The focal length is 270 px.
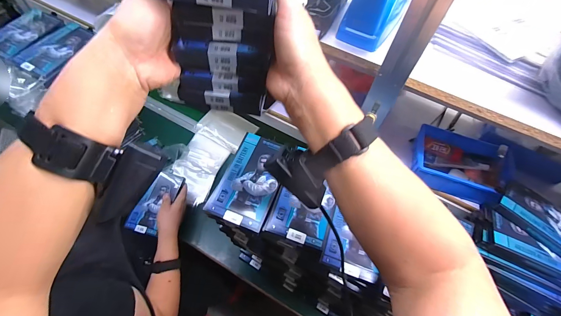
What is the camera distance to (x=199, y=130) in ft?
2.887

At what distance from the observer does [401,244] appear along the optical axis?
0.236 metres

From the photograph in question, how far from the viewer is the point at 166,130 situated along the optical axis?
935 mm

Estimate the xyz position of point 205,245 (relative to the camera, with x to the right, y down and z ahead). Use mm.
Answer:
(-202, 234, 735)

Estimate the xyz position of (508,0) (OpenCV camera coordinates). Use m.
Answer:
(0.431, -0.297, 0.516)

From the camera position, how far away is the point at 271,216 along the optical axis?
0.442 metres

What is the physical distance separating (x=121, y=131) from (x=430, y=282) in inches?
11.90

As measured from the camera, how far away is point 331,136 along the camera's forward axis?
0.814ft

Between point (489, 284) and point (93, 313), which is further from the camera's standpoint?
point (93, 313)

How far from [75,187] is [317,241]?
1.039ft

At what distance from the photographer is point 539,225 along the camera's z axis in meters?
0.484

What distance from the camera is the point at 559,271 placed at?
47.4 cm

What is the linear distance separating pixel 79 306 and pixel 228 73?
437 millimetres

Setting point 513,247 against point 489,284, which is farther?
point 513,247

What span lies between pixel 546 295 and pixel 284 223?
1.657ft

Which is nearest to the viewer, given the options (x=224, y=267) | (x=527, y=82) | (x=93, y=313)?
(x=527, y=82)

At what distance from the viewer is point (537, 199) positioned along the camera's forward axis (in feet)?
1.695

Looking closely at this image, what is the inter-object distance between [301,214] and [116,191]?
0.274m

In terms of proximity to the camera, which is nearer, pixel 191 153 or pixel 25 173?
pixel 25 173

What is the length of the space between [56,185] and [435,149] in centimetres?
67.4

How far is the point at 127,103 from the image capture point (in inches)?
9.93

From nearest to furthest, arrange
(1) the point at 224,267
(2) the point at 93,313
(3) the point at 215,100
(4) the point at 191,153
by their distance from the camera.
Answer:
(3) the point at 215,100 < (2) the point at 93,313 < (1) the point at 224,267 < (4) the point at 191,153

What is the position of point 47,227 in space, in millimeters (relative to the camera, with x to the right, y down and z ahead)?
(-186, 55, 218)
